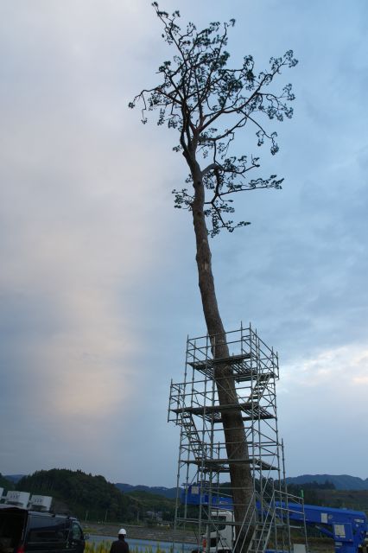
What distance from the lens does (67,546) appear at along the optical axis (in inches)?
489

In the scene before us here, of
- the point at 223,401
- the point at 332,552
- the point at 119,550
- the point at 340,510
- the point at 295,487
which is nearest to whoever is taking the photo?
the point at 119,550

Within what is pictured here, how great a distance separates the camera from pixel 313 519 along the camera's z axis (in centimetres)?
1634

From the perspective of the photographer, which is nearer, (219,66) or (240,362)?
(240,362)

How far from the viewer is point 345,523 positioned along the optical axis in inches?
619

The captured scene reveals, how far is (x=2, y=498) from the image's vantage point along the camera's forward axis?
16141mm

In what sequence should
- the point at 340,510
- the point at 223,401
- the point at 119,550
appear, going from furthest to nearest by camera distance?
the point at 340,510
the point at 223,401
the point at 119,550

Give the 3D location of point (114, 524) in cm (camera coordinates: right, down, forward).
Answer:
(-1232, 4385, 7619)

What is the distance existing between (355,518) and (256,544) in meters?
7.67

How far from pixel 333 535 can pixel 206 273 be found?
10691 mm

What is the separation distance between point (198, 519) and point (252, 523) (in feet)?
5.37

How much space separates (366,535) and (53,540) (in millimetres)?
11229

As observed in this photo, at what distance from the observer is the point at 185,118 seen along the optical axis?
17.3 metres

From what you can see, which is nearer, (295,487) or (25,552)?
(25,552)

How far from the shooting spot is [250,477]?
11.2 metres

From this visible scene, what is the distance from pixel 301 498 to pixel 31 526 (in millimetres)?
7813

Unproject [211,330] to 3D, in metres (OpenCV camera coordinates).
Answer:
(0.86, 1.70, 13.53)

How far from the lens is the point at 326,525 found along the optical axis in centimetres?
1694

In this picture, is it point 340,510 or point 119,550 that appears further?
point 340,510

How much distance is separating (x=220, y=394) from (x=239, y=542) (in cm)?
367

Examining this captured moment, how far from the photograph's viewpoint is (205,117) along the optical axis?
18047 millimetres

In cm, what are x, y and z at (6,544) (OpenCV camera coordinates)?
(-459, 694, 1112)

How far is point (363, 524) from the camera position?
52.4 ft
